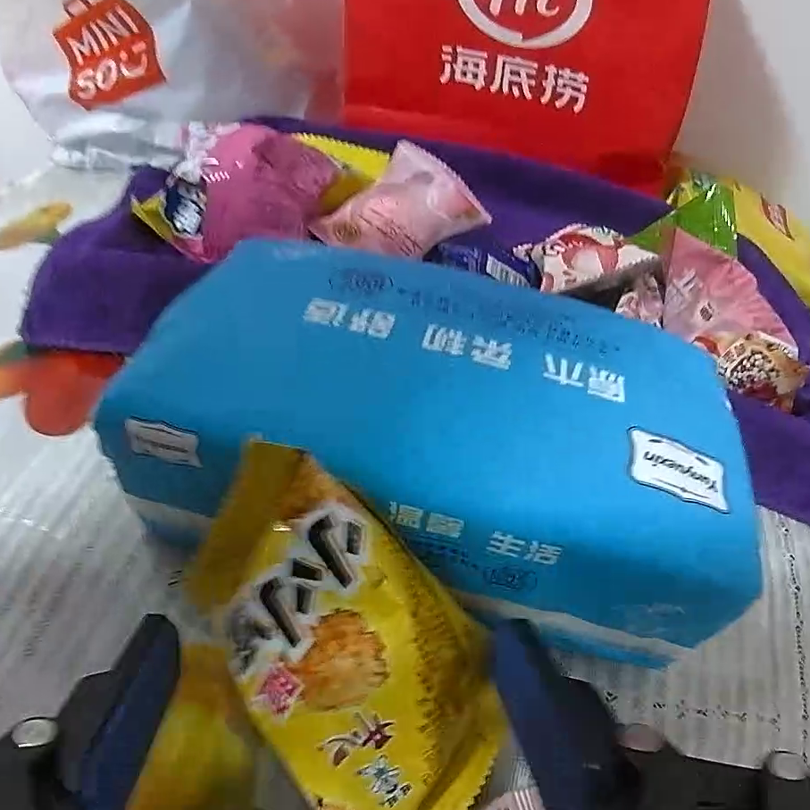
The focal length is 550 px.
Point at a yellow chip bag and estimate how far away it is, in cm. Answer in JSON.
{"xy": [357, 667], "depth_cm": 9.3}
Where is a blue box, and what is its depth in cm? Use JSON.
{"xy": [555, 454], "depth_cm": 10.4}
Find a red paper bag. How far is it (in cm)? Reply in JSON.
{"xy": [565, 67], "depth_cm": 24.2}
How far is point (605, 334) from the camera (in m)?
0.127
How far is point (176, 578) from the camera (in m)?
0.150
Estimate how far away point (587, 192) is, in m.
0.283
